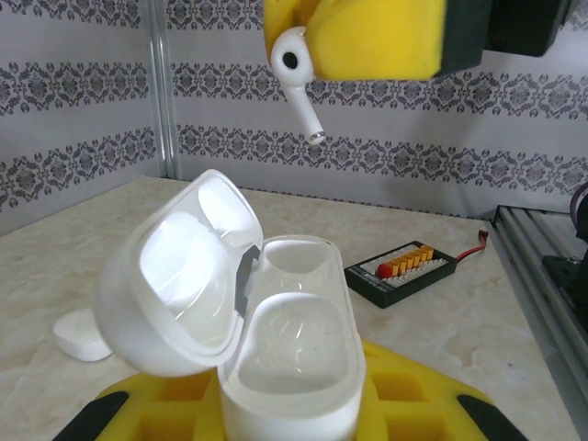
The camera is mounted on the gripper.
(1) Say whether the white earbud located at 296,73 sits closer to the lens than the open case located at 289,368 does. Return a boolean.
Solution: False
(2) Guess how far the point at 266,387 is from the lens. Measure in m. Leave out the unit.
Solution: 0.054
(3) depth from camera for the lid located at 175,277
Measure in m. Leave out the unit.
Solution: 0.060
(4) Nearer to camera: the point at 398,379, or the point at 521,261?
Solution: point at 398,379
(5) Check the photo: how much farther is the point at 502,163 than the point at 239,221 in m? Leave out the unit.
Solution: 0.576
(6) Quick one: depth of the point at 125,93 in m? Leave out the unit.
Solution: 0.729
(7) Depth to the point at 498,341, please. Measure in m. Leave out the unit.
Solution: 0.354
